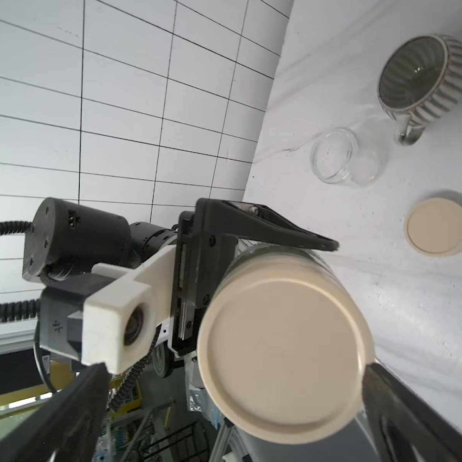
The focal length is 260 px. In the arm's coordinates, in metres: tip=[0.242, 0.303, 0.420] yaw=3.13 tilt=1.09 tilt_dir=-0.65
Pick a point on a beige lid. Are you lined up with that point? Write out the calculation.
Beige lid: pixel (283, 357)
Going straight down, the gripper lands at: (304, 358)
Gap right in the image: about -0.007 m
Gap up in the image: about 0.000 m
Image right, in the arm's axes = (cos(yaw), sin(yaw)) = (cos(3.13), sin(3.13)) = (-1.000, 0.012)
Image up, in the arm's axes = (-sin(yaw), cos(yaw)) = (-0.012, -1.000)
Move = gap right * image right + gap up * image up = -0.007 * (-1.000, 0.012) + 0.000 * (-0.012, -1.000) = (0.007, 0.000) m
Goal = tip + move = (0.242, 0.303) + (0.007, 0.000) = (0.249, 0.303) m
Distance to move = sqrt(0.007^2 + 0.000^2) = 0.007 m
Lined up (within 0.02 m)? 0.007 < 0.02, so yes
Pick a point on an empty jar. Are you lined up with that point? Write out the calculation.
Empty jar: pixel (339, 160)
Going straight down, the gripper lands at: (304, 358)
Gap right in the image: about -0.162 m (measured parallel to the ground, though from here the point appears right of the landing spot)
Gap up in the image: about 0.186 m
Image right, in the arm's axes = (cos(yaw), sin(yaw)) = (cos(3.13), sin(3.13)) = (-1.000, 0.012)
Image up, in the arm's axes = (-sin(yaw), cos(yaw)) = (-0.012, -1.000)
Move = gap right * image right + gap up * image up = -0.162 * (-1.000, 0.012) + 0.186 * (-0.012, -1.000) = (0.160, -0.188) m
Goal = tip + move = (0.242, 0.303) + (0.160, -0.188) = (0.402, 0.115) m
Distance to move = sqrt(0.160^2 + (-0.188)^2) = 0.247 m
Lined up (within 0.02 m)? 0.247 >= 0.02, so no
